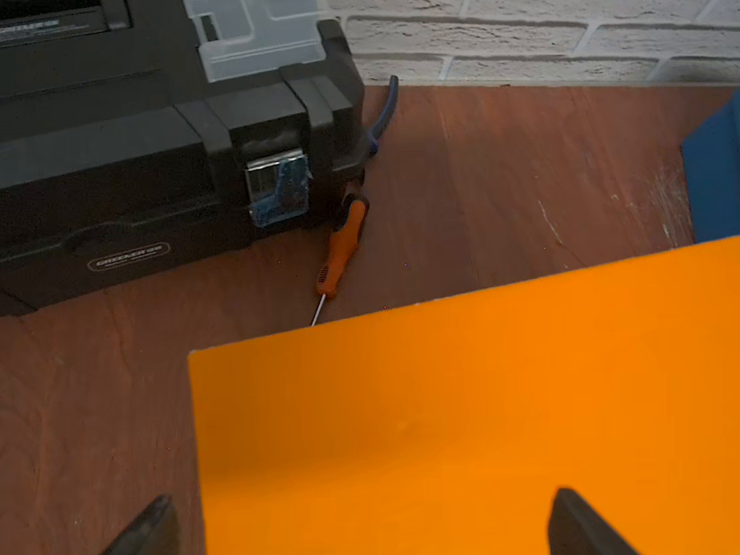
[request] From the middle of the image, which direction, left or right, should a sideways sweep go so that it reaches the border having never met the black toolbox near 28,129?
[1] left
[2] right
[reply] 2
[request] Gust hitting the black toolbox near 28,129 on its outward-facing side: would it move right or left in the photo?
[1] left
[2] right
[reply] 2
